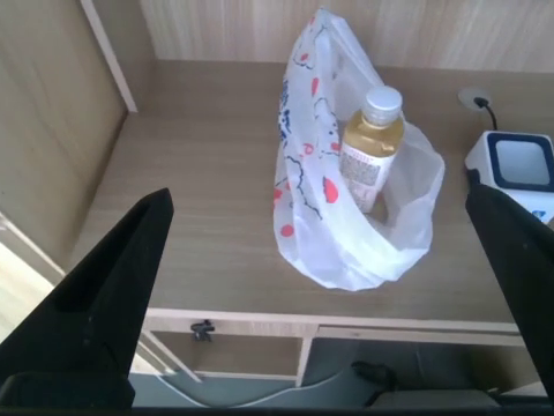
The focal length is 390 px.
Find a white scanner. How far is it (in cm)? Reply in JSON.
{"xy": [519, 168], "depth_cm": 50.4}
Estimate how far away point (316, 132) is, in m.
0.432
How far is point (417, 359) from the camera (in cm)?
111.3
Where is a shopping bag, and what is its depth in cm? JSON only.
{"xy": [300, 162], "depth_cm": 47.1}
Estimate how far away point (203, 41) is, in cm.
68.2
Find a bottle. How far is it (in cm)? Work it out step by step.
Pixel: (372, 143)
Endpoints: (343, 136), (394, 156)
Span in the image = √((394 − 343)² + (156 − 136)²) = 55 px
True span ≈ 6.1 cm
Distance from the camera = focal length × true span / span in the image = 390 × 6.1 / 55 = 43.3 cm
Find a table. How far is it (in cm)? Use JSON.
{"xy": [202, 173], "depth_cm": 56.8}
